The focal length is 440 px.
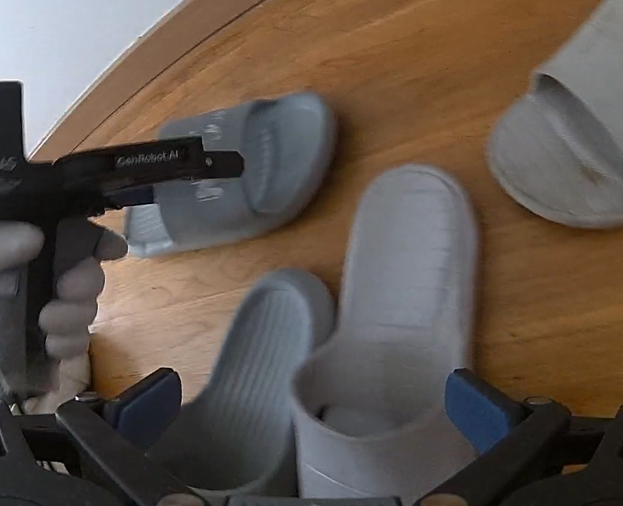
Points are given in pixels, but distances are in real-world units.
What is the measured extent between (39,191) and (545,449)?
0.239 m

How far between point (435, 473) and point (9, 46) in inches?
26.18

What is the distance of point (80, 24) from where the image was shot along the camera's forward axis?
0.455 m

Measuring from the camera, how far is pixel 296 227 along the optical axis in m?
0.319

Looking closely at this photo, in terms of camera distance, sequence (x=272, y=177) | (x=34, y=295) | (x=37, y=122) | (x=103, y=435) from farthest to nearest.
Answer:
(x=37, y=122) → (x=272, y=177) → (x=34, y=295) → (x=103, y=435)

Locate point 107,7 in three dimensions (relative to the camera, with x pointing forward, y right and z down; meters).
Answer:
(0.437, -0.242, -0.297)

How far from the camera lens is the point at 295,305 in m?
0.280

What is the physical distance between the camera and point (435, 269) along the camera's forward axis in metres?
0.237

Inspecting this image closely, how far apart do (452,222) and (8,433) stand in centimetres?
22.5

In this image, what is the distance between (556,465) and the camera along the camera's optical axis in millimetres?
76

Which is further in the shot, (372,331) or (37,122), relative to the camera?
(37,122)

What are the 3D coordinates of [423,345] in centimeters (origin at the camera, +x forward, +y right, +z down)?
(23.1, 6.0, 4.9)

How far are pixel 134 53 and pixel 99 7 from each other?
81 millimetres

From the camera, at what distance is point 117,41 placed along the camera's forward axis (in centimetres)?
49.4

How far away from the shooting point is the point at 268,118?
1.008 ft

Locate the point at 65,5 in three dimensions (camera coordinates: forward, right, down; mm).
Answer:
(419, -296, -302)

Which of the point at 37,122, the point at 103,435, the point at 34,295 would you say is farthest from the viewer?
the point at 37,122

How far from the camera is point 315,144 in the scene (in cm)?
29.2

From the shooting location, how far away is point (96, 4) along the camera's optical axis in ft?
1.404

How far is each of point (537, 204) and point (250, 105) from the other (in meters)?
0.198

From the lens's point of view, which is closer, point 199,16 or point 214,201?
point 214,201

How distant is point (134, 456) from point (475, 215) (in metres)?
0.218
